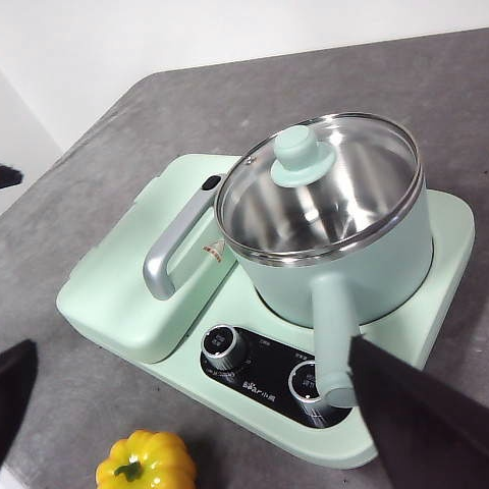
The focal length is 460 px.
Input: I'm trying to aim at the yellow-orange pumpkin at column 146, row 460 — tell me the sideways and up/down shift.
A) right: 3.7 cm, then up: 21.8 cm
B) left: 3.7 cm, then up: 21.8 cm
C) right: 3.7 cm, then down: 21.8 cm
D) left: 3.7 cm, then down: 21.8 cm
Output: D)
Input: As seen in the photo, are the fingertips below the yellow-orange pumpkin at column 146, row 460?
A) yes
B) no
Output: B)
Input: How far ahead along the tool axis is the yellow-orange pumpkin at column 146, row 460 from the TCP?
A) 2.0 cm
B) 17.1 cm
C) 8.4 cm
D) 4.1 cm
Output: B)
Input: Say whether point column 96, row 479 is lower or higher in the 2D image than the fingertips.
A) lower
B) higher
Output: A)
